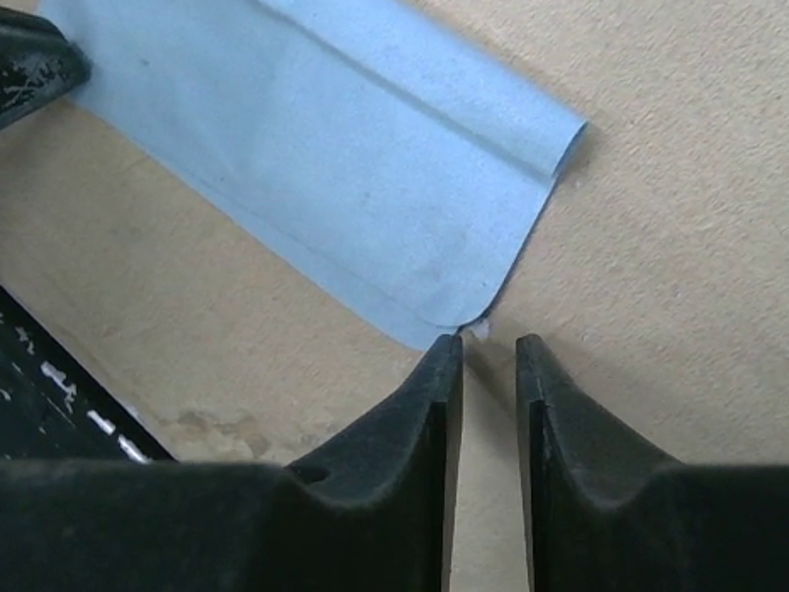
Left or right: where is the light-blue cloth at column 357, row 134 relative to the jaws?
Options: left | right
left

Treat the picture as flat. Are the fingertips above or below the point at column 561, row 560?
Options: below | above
above

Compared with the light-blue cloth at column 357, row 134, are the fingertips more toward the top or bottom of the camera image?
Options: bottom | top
bottom

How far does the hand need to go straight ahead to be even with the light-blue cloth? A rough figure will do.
4 cm

